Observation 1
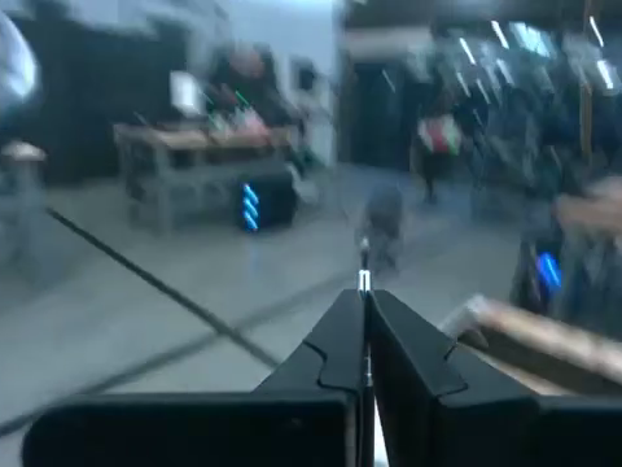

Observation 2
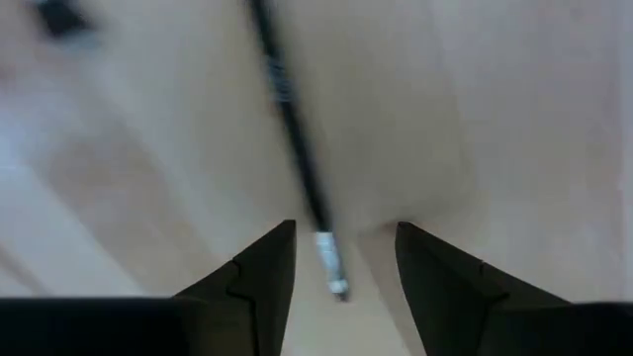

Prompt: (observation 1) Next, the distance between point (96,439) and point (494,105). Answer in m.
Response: 4.60 meters.

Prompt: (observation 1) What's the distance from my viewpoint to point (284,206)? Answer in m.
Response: 3.54 meters.

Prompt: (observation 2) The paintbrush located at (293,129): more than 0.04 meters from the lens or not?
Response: Yes.

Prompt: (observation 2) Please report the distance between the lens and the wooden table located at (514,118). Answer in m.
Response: 0.09 meters.

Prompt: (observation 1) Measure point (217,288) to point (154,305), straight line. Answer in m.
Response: 0.37 meters.

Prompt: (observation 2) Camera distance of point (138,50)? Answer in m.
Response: 0.09 meters.

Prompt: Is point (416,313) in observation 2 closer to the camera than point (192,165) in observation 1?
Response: Yes.

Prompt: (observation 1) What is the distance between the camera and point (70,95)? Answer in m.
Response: 3.96 meters.

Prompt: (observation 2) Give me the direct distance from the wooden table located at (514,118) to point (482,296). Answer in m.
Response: 0.06 meters.

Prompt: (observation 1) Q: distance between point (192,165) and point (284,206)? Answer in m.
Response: 0.79 meters.

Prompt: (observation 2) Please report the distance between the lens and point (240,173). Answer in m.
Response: 0.11 meters.

